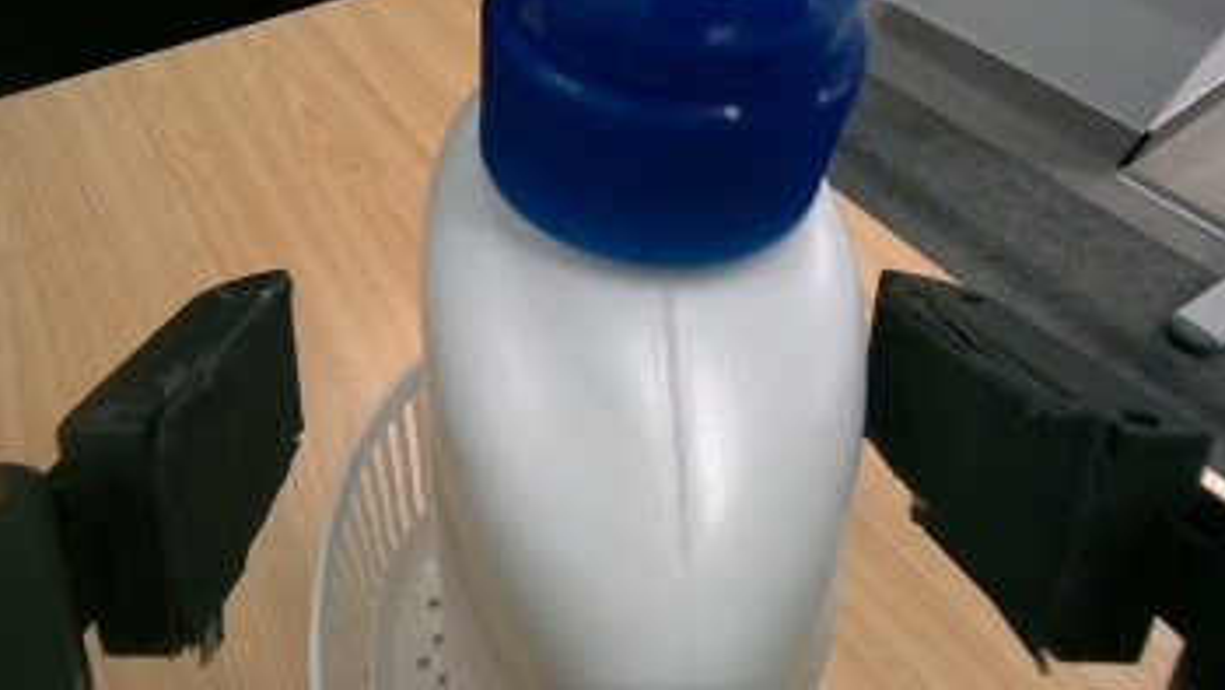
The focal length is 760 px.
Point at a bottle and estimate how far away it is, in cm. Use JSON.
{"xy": [645, 313], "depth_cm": 6.0}
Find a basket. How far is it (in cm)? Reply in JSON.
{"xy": [376, 583], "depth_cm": 22.6}
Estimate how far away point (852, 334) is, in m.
0.066
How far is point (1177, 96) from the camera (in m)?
1.250
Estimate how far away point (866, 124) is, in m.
1.409
